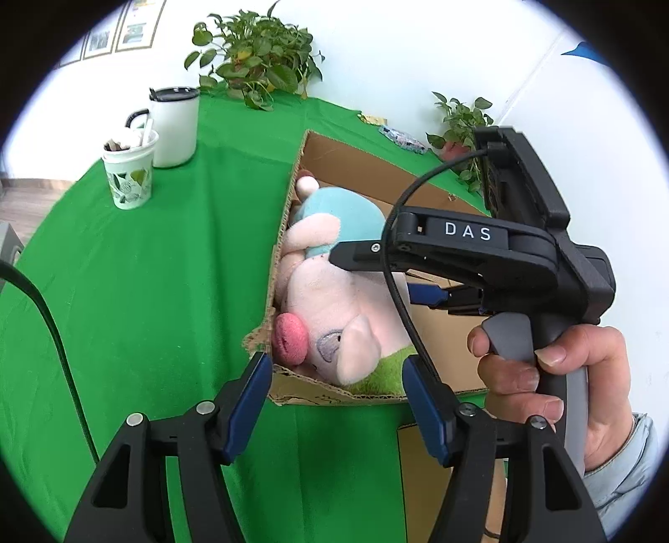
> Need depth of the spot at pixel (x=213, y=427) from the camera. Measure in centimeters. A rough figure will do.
7 centimetres
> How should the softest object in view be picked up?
The plush toy should be gripped gently around its body and lifted straight up so that it clears the sides of the box.
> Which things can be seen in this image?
The image shows a cardboard box, plush material in pink, teal and green, a white mug with a black lid, a patterned cup, leafy plants, small packets, framed pictures, a green cloth, black gripper equipment with cables, and a person's hand.
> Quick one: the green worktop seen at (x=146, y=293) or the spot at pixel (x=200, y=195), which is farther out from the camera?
the spot at pixel (x=200, y=195)
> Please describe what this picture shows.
A hand holds a black gripper device marked "DAS" over a green-covered table, on which an open cardboard box contains a pink plush pig, with cups and potted plants further back.
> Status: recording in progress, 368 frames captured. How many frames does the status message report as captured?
The status message reports that 368 frames have been captured.
